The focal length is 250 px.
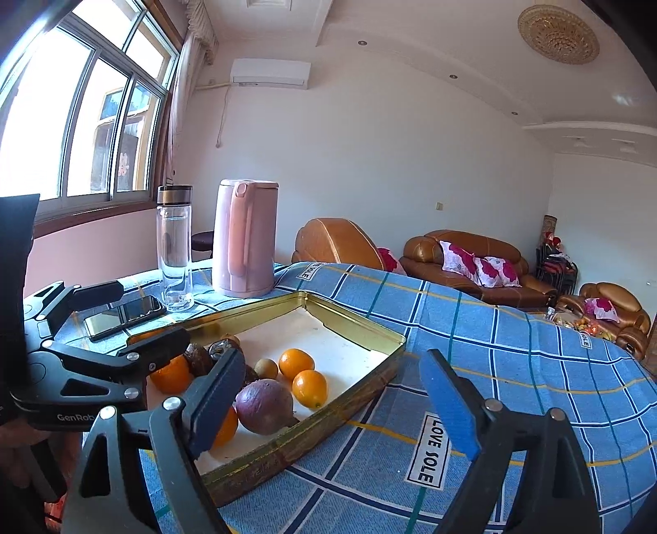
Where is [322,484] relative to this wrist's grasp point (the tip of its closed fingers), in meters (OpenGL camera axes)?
(-0.009, -0.123, -0.023)

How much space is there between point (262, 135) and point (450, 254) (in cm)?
223.9

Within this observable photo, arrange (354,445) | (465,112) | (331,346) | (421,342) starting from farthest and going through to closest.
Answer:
1. (465,112)
2. (421,342)
3. (331,346)
4. (354,445)

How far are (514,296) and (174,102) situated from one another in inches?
146.83

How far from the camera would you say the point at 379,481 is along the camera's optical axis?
0.515 feet

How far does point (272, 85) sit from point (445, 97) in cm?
205.9

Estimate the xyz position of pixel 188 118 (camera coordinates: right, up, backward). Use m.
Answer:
(-1.462, 1.676, -1.855)

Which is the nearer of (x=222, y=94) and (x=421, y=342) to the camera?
(x=421, y=342)

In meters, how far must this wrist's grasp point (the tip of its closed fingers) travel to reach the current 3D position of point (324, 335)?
0.245

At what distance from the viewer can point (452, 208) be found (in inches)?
108.76

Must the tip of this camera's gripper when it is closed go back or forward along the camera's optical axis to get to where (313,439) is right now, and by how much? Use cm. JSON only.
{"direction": "forward", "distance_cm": 5.4}

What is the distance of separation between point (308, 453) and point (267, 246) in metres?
0.391

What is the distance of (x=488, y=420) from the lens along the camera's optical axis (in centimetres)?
7.0

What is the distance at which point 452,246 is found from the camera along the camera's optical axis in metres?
2.405

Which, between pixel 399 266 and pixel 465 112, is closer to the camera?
pixel 399 266

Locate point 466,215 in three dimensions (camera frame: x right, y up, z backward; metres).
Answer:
(1.722, 0.860, -2.817)

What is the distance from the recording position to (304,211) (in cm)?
248.8

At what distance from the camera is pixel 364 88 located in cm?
211.1

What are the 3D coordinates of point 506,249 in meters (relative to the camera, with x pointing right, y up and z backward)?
(2.336, 0.450, -2.769)

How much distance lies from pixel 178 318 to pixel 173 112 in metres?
2.188

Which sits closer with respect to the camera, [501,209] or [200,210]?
[200,210]

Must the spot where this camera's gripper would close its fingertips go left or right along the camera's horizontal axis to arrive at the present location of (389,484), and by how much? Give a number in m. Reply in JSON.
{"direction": "right", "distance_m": 0.047}

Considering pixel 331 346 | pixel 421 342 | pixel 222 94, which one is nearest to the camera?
pixel 331 346

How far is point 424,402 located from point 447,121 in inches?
128.61

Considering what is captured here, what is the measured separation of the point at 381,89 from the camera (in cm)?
214.0

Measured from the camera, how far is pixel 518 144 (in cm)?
260.0

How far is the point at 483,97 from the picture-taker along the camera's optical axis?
221.9 centimetres
